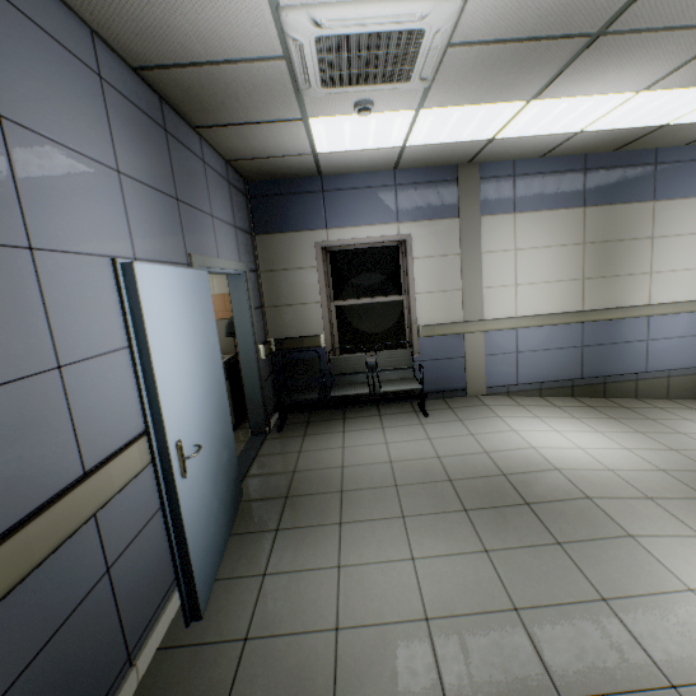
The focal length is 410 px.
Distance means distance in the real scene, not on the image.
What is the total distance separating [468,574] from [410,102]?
3627 mm

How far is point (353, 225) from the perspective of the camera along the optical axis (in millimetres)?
5730

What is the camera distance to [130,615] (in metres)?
2.06

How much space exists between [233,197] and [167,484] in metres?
3.67

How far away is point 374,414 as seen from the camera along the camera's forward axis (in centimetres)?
571

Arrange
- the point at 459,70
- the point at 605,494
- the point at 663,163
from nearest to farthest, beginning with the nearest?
1. the point at 459,70
2. the point at 605,494
3. the point at 663,163

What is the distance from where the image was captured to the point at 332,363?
19.1 feet

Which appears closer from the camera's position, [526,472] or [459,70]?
[459,70]

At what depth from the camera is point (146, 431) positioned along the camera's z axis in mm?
2123

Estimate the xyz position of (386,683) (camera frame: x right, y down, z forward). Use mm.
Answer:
(183, 1585, 1864)

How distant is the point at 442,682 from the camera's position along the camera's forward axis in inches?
72.2

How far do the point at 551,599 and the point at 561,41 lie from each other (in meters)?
3.49

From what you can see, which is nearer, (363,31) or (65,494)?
(65,494)

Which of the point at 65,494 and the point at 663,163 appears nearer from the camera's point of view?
the point at 65,494

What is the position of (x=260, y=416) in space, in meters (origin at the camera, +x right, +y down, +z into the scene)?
(-1.12, 0.89, 5.27)

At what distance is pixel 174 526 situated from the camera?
225 centimetres

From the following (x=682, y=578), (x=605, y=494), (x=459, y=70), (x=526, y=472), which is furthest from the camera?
(x=526, y=472)

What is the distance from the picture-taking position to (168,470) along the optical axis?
2.20m

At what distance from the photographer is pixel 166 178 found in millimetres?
3061

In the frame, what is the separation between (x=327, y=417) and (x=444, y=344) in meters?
2.03

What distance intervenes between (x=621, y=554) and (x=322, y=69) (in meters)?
3.69

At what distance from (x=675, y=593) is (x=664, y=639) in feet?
1.23

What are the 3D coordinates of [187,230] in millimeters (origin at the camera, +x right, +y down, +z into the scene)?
(-1278, -935, 3367)
